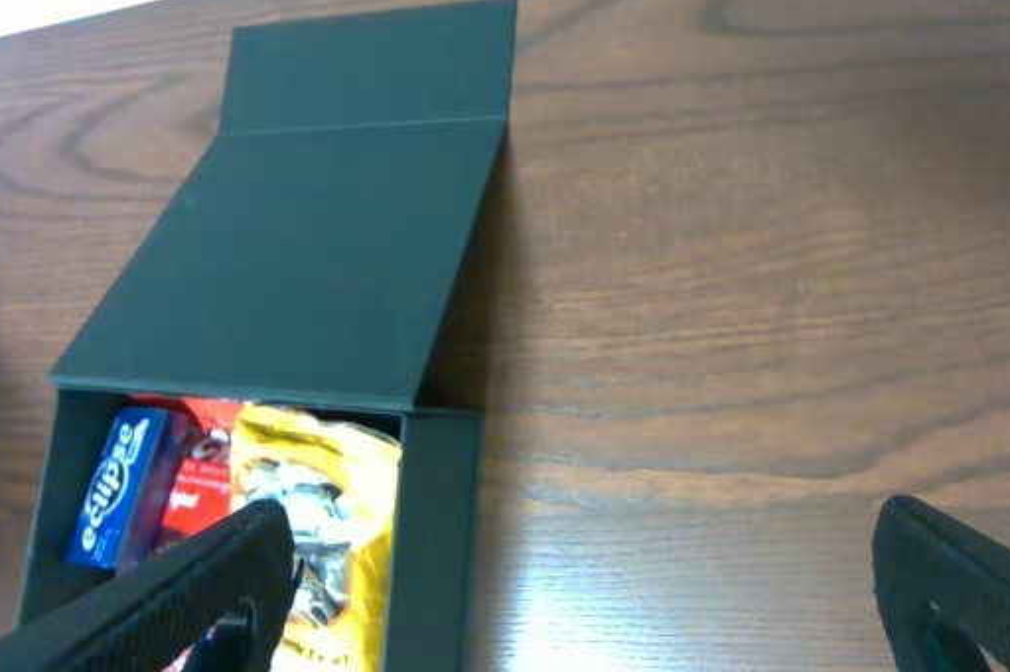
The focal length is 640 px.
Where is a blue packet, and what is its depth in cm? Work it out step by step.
Location: (127, 497)
Edges: (101, 566), (161, 408)
Apparent span = √((161 - 101)² + (566 - 408)²) = 169 px
Physical span ≈ 7.9 cm
Depth = focal length × physical span / apparent span = 640 × 7.9 / 169 = 29.9 cm
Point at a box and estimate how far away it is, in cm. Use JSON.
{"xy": [275, 300], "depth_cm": 31.5}
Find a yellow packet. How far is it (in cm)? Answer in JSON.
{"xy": [318, 466], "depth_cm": 28.7}
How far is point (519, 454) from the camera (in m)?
0.334
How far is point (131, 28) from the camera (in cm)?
45.0
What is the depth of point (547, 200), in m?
0.352
